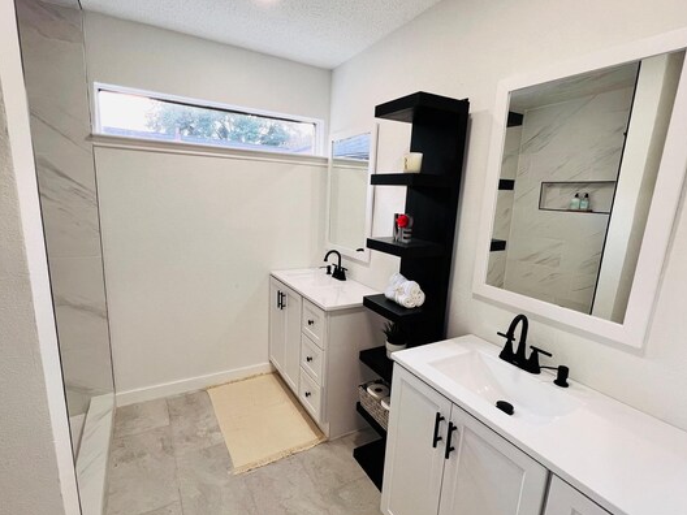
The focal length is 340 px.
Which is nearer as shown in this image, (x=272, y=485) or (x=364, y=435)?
(x=272, y=485)

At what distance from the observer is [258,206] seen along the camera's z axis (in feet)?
8.49

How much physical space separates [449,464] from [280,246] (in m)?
1.95

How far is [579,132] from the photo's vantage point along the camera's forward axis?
4.25ft

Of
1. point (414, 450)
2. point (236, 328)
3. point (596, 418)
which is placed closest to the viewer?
point (596, 418)

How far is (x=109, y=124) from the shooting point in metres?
2.18

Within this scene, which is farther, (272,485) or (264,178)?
(264,178)

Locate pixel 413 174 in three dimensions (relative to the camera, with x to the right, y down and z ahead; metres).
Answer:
(0.31, -0.37, 1.54)

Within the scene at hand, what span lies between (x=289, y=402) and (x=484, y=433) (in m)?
1.72

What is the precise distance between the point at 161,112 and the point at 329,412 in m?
2.32

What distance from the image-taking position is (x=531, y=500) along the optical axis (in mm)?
932

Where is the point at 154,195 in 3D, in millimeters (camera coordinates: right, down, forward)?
(-1288, -417, 2231)

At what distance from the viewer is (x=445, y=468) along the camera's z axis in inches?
47.2

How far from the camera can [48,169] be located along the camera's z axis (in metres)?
1.66

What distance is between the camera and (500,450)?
3.32 feet

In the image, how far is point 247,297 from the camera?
105 inches

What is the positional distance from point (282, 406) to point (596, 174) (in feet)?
7.38

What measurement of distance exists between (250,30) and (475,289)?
6.85 ft

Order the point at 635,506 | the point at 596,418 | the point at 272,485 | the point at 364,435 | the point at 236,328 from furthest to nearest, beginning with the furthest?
1. the point at 236,328
2. the point at 364,435
3. the point at 272,485
4. the point at 596,418
5. the point at 635,506

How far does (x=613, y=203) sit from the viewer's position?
3.95ft

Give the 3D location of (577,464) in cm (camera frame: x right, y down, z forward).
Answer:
(59, 53, 88)

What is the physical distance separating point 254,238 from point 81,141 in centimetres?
122

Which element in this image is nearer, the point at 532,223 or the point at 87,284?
the point at 532,223
